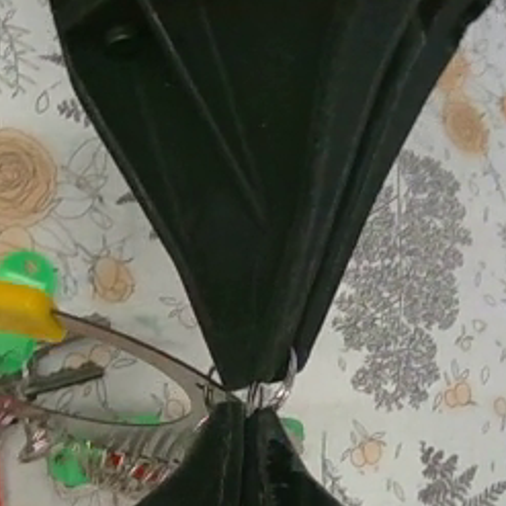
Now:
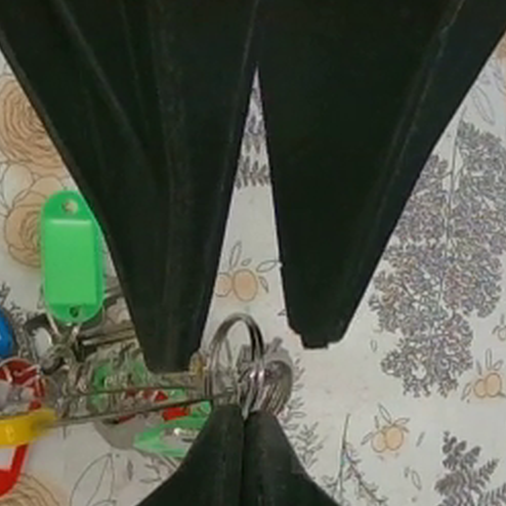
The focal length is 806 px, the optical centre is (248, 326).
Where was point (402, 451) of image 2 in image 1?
[381, 464]
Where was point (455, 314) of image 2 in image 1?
[417, 328]
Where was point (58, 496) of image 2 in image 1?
out of view
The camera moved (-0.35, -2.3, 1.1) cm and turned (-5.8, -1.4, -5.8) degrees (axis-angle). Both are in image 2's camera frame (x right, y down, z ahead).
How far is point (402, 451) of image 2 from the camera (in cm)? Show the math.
In image 1: (381, 464)
Lens distortion: small
Without the rotation = (381, 464) rotated by (5.8, 1.4, 5.8) degrees = (389, 395)
Disparity in y = 395 - 451 = -56 px
Pixels from centre = 395 - 326 = 69 px
Depth = (focal length * move down - pixels from centre * move ahead) / disparity = (806 * (-2.3) - 69 * 1.1) / (-56) = (-1853.8 - 75.9) / (-56) = -1929.7 / (-56) = 34.5 cm
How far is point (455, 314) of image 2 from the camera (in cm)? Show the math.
In image 1: (417, 328)
Lens distortion: small
Without the rotation = (417, 328) rotated by (5.8, 1.4, 5.8) degrees = (441, 264)
Disparity in y = 264 - 314 = -50 px
Pixels from centre = 264 - 326 = -62 px
Depth = (focal length * move down - pixels from centre * move ahead) / disparity = (806 * (-2.3) - (-62) * 1.1) / (-50) = (-1853.8 - (-68.2)) / (-50) = -1785.6 / (-50) = 35.7 cm
